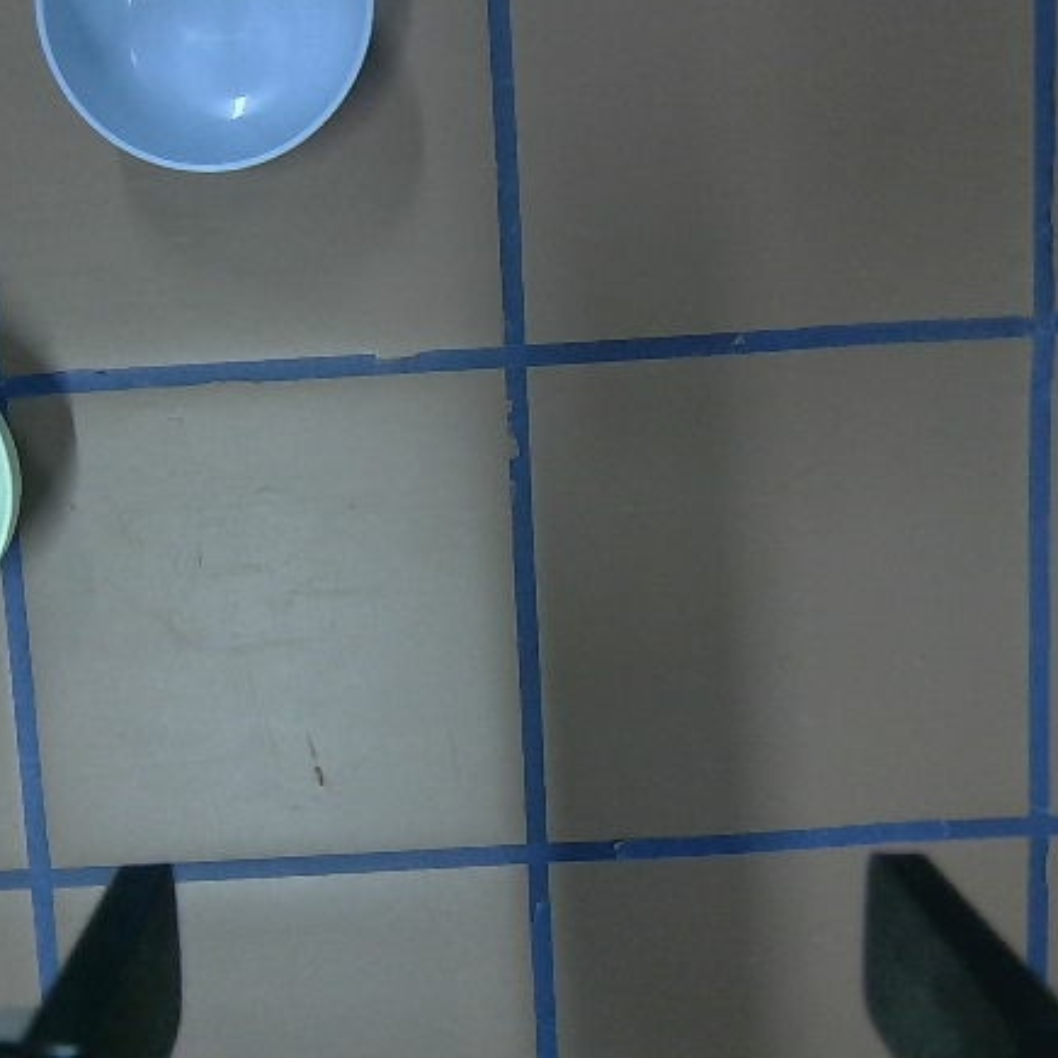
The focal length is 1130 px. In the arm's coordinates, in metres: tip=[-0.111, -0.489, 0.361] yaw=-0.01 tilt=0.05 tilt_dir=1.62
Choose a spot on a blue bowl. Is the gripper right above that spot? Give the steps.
Blue bowl: pixel (202, 15)
Spot straight below the gripper: (461, 551)
Offset right in the picture ≈ -0.110 m
Offset up in the picture ≈ 0.242 m
Picture right, in the arm's axes = (cos(yaw), sin(yaw)) = (cos(-0.01), sin(-0.01)) = (1.000, -0.010)
Picture up, in the arm's axes = (-sin(yaw), cos(yaw)) = (0.010, 1.000)
Move = offset right × picture right + offset up × picture up = -0.110 × (1.000, -0.010) + 0.242 × (0.010, 1.000) = (-0.108, 0.243) m
Target = tip + move = (-0.111, -0.489) + (-0.108, 0.243) = (-0.219, -0.246) m
Length of the move = √((-0.108)² + 0.243²) = 0.266 m
Lined up (within 0.02 m)? 0.266 ≥ 0.02, so no
